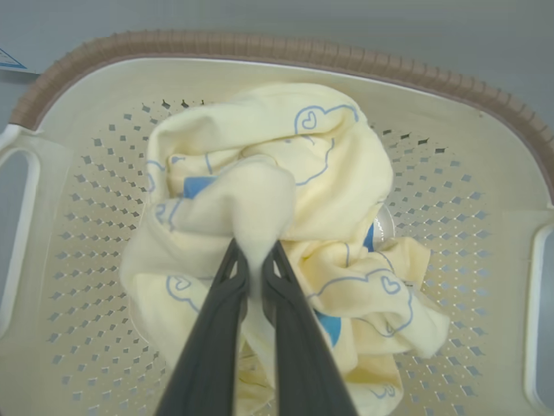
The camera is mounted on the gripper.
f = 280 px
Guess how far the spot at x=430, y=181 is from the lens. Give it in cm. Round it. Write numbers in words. twenty centimetres
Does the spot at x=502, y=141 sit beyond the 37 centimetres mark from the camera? no
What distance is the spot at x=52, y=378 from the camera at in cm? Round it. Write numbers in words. fourteen centimetres
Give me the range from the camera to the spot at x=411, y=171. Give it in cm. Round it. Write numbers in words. twenty-one centimetres
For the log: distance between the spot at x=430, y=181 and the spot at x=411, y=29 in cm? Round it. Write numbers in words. ten centimetres
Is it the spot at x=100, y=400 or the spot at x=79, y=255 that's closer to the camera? the spot at x=100, y=400
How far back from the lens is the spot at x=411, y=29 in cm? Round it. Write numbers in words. fifteen centimetres
